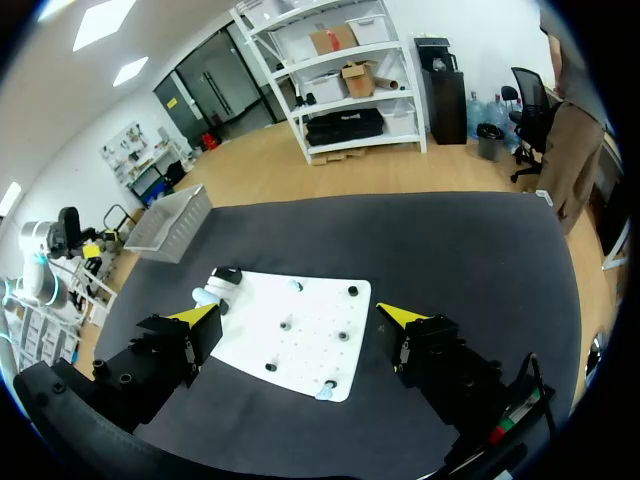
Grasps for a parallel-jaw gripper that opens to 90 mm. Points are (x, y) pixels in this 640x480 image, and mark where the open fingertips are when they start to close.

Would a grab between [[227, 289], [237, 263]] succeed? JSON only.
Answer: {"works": true}

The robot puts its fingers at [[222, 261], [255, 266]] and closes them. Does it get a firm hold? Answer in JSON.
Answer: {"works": false, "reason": "misses"}

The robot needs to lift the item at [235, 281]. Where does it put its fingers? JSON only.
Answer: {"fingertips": [[226, 288], [238, 264]]}

